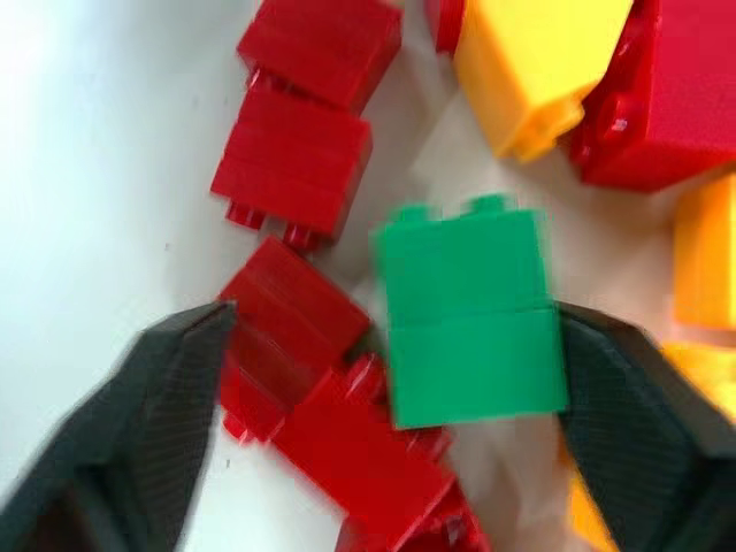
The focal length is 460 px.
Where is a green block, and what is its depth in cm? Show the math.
Pixel: (470, 313)
Edges: (458, 214), (481, 419)
Span in pixels = √((481 − 458)² + (419 − 214)²) = 206 px
Physical span ≈ 3.9 cm
Depth = focal length × physical span / span in pixels = 460 × 3.9 / 206 = 8.7 cm
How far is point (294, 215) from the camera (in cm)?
9.9
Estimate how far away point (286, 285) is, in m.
0.100
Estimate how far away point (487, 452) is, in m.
0.104
